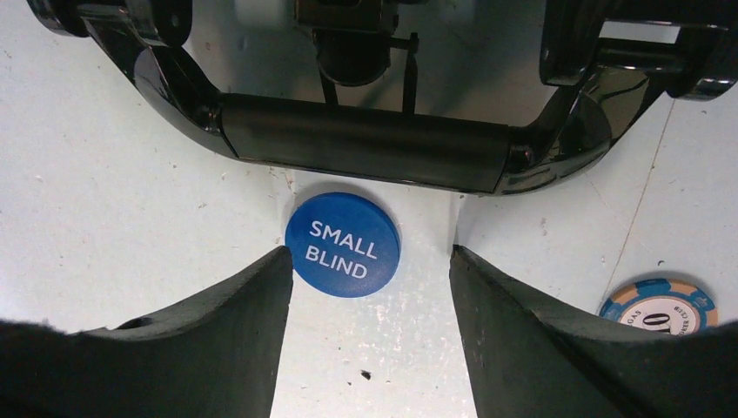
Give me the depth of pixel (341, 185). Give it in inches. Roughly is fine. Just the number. 6
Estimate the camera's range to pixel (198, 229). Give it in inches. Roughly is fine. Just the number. 7
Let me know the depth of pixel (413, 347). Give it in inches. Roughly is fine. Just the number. 7
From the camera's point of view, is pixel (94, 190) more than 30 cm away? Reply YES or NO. NO
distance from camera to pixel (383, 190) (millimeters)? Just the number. 145
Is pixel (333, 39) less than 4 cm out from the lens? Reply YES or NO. NO
